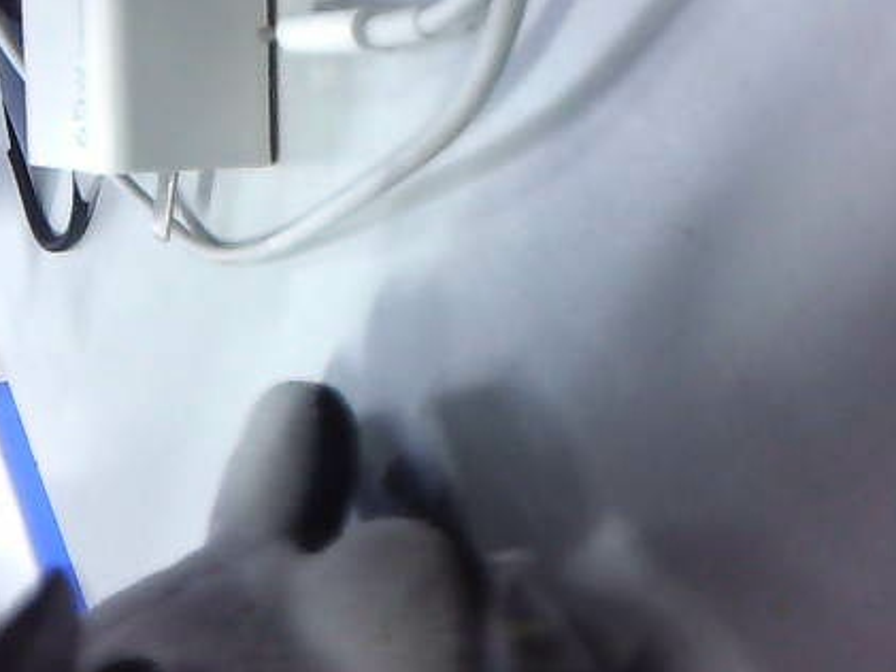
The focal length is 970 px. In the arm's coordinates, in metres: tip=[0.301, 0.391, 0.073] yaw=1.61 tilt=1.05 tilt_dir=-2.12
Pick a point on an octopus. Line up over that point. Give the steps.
Octopus: at (358, 594)
Spot straight below the gripper: (568, 498)
Gap right in the image ≈ -0.005 m
Gap up in the image ≈ -0.008 m
Image right, in the arm's axes = (cos(yaw), sin(yaw)) = (cos(1.61), sin(1.61)) = (-0.039, 0.999)
Image up, in the arm's axes = (-sin(yaw), cos(yaw)) = (-0.999, -0.039)
Move = gap right × image right + gap up × image up = -0.005 × (-0.039, 0.999) + (-0.008) × (-0.999, -0.039) = (0.008, -0.005) m
Target = tip + move = (0.301, 0.391) + (0.008, -0.005) = (0.309, 0.386) m
Distance to move = √(0.008² + (-0.005)²) = 0.009 m
Lined up before moving (within 0.02 m)? 0.009 < 0.02, so yes
